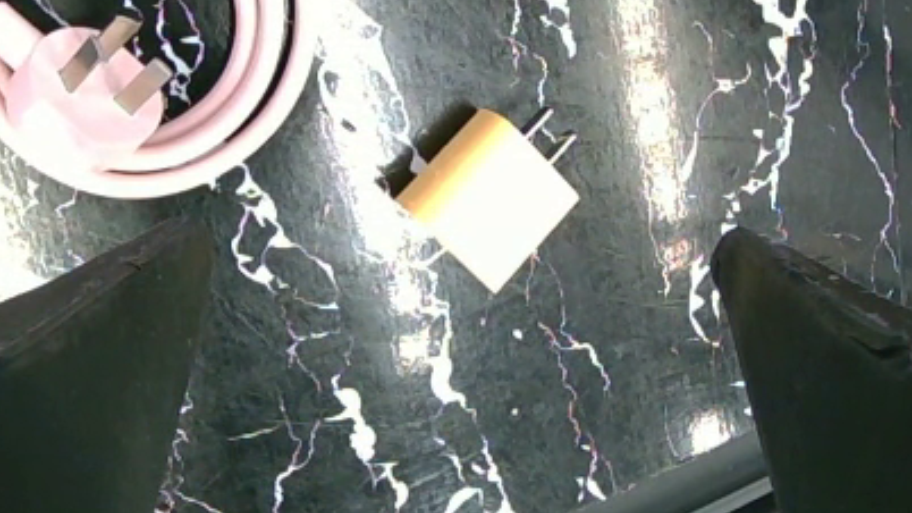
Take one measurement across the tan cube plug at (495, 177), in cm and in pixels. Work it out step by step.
True size ≈ 4.3 cm
Edges: (455, 139), (552, 230)
Size in pixels = √((552 − 455)² + (230 − 139)²) = 133 px
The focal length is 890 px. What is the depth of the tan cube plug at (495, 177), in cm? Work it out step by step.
Distance from the camera = focal length × true size ÷ size in pixels = 890 × 4.3 ÷ 133 = 28.8 cm
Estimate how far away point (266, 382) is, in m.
0.286
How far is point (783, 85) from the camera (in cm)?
34.2
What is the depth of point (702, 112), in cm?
33.1
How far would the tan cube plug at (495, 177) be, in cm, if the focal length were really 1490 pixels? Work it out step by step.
Distance from the camera = focal length × true size ÷ size in pixels = 1490 × 4.3 ÷ 133 = 48.2 cm
